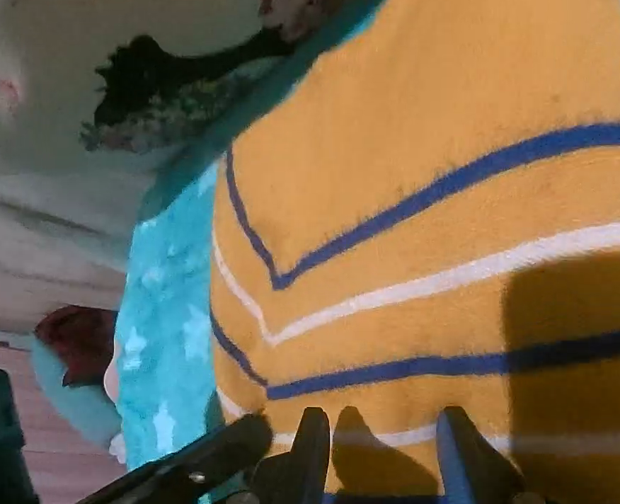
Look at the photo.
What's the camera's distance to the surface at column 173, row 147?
Approx. 390 mm
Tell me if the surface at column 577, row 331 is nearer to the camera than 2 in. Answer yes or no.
No
